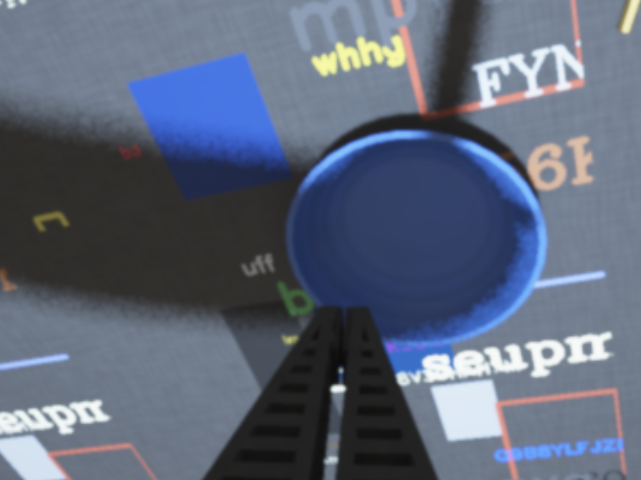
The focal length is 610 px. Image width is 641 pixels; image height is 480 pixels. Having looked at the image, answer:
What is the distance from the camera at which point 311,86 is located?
0.271 meters

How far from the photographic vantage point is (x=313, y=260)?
30.0 cm

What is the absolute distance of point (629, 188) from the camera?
27.1 cm

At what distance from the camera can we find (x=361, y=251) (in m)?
0.310

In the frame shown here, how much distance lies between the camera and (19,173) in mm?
326

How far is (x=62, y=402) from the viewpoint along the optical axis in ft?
1.399

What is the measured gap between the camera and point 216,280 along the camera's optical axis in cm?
34.5

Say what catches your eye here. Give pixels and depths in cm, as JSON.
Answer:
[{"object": "bowl", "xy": [417, 236], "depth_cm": 30.1}]

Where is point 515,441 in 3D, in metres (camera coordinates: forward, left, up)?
(0.378, -0.123, -0.127)

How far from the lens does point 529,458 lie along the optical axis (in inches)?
15.13

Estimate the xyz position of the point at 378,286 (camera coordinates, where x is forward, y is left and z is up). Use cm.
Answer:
(31.5, -3.1, -2.4)
